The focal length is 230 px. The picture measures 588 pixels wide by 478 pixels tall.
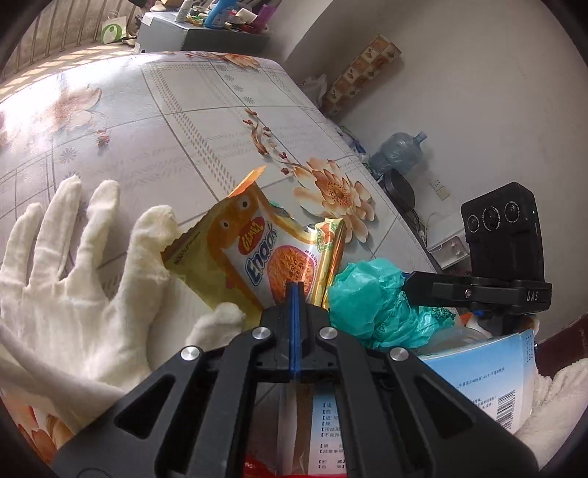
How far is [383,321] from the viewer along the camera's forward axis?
0.11 meters

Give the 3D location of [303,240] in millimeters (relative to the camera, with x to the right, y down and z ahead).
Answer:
(5, 5, 144)

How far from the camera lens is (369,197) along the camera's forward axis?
25.2cm

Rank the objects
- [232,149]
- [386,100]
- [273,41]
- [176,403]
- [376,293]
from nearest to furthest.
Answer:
[176,403] < [376,293] < [232,149] < [273,41] < [386,100]

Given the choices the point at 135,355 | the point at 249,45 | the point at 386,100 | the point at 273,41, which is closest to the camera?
the point at 135,355

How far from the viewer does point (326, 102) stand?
1388 mm

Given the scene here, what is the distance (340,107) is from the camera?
1424 mm

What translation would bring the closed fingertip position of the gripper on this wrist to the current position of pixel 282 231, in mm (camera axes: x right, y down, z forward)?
(-8, -36, 6)

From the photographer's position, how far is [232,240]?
11.0 cm

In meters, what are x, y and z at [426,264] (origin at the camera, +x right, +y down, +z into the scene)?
(0.175, 0.041, 0.264)

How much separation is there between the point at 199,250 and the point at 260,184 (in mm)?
82

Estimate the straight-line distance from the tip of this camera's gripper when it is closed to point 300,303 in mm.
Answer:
29

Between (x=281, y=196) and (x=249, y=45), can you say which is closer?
(x=281, y=196)

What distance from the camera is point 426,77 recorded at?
1065 millimetres

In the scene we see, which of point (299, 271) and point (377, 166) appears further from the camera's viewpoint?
point (377, 166)

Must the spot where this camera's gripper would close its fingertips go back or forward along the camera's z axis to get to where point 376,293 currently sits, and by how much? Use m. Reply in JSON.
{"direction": "back", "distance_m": 0.020}

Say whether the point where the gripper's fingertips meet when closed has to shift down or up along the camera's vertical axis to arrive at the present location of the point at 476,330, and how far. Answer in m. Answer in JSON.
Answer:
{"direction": "down", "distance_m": 0.052}

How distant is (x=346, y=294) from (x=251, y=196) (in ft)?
0.24

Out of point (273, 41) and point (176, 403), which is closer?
point (176, 403)

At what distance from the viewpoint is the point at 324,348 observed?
2.90 inches

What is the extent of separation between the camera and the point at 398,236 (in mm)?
248

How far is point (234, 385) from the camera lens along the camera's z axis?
0.167ft

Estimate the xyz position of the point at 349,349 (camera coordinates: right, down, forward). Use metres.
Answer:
(0.018, 0.039, 0.068)

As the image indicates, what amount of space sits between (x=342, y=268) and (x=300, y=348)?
10.3 cm

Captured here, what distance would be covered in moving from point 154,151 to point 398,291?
0.18 metres

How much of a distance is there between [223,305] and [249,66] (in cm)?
33.2

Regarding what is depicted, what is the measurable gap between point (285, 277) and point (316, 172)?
0.12m
